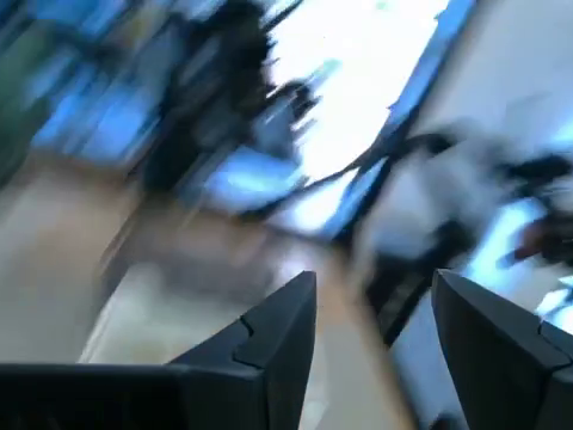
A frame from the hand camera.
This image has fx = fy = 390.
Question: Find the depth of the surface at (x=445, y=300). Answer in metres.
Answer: Its depth is about 0.089 m.

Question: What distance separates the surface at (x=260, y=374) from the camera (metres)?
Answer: The surface at (x=260, y=374) sits about 0.061 m away.

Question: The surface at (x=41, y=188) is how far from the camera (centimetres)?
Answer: The depth is 50.4 cm.

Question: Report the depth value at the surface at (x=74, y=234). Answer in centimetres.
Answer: The camera is 46.9 cm from the surface at (x=74, y=234).

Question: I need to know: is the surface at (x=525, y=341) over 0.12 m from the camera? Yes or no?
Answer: No.

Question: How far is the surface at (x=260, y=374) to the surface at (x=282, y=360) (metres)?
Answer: That's roughly 0.011 m.

